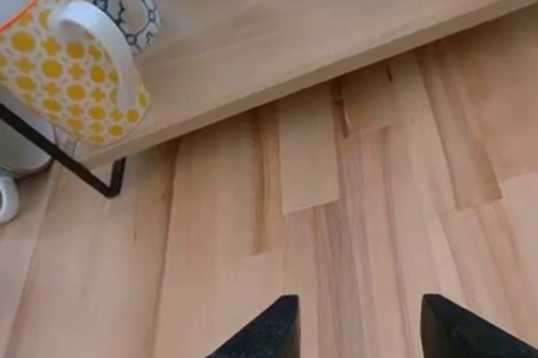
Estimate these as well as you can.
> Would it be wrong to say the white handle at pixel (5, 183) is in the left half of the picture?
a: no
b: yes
a: no
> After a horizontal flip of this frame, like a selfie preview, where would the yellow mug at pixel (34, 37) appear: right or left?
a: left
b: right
b: right
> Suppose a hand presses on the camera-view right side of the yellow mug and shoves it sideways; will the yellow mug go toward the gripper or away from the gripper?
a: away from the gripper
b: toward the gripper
a: away from the gripper
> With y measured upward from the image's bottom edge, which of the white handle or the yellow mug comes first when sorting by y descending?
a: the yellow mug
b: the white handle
a: the yellow mug
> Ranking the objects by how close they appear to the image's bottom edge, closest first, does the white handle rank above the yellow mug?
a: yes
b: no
a: yes
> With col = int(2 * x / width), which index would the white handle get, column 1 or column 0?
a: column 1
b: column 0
b: column 0
